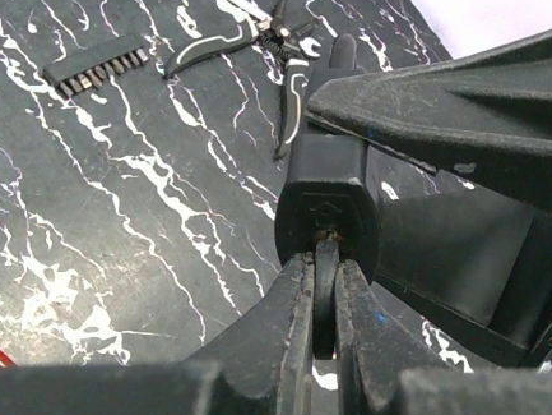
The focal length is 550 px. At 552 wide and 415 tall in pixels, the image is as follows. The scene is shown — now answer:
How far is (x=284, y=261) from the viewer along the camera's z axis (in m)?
0.154

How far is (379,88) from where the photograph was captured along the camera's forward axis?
14.3cm

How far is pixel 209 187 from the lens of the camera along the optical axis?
42.9cm

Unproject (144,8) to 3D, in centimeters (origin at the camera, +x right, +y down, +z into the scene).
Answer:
(-10.6, -16.3, 46.2)

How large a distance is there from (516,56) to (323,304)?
0.286 ft

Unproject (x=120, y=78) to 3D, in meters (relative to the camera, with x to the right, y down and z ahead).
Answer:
(-0.116, -0.098, 0.429)

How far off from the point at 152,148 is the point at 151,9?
12.8 centimetres

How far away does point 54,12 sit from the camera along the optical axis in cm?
42.5

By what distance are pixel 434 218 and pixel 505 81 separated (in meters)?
0.060

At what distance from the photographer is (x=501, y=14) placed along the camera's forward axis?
1.968ft

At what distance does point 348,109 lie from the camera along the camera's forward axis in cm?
14.0

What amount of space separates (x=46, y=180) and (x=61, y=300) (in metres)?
0.081

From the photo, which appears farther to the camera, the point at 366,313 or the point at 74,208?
the point at 74,208

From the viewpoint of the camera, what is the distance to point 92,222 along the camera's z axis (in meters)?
0.381

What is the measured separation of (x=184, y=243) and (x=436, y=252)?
0.251 metres

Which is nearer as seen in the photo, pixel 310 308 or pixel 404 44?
pixel 310 308

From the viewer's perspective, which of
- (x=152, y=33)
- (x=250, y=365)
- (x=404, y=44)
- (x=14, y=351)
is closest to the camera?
(x=250, y=365)

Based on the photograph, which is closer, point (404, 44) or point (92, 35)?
point (92, 35)

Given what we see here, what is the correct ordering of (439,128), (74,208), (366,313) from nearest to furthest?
(366,313)
(439,128)
(74,208)

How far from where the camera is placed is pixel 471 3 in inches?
24.37

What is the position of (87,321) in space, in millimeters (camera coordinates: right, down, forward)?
(-116, 71, 357)

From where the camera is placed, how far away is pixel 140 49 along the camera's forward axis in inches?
17.34
